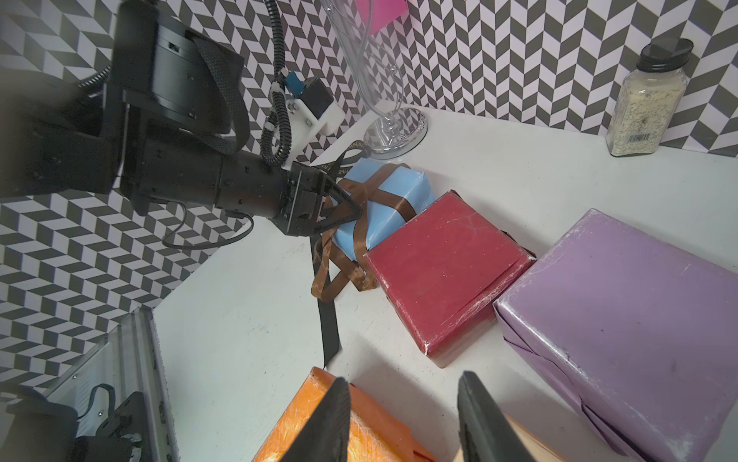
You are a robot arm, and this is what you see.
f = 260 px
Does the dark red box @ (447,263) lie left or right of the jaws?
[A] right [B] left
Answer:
A
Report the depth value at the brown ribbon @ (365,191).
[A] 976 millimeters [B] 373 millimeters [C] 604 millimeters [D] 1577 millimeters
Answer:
B
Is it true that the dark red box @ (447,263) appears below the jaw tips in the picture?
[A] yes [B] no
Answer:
B
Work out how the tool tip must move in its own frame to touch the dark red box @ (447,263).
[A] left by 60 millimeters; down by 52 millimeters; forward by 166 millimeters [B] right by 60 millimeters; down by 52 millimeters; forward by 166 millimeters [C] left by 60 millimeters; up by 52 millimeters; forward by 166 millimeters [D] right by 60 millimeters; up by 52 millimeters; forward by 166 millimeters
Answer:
B
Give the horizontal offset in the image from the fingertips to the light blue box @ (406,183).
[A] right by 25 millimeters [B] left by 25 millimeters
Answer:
A
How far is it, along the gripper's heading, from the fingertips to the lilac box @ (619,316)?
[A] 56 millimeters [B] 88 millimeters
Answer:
B
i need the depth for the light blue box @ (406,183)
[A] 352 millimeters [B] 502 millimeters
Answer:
A
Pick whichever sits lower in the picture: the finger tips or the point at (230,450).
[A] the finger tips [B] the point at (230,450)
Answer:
B
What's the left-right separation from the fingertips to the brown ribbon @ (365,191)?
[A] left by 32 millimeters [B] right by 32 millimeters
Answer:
A
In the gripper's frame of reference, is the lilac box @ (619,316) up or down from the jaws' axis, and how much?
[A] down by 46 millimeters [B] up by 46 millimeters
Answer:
A
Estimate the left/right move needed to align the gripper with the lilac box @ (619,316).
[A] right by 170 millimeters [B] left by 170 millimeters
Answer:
A
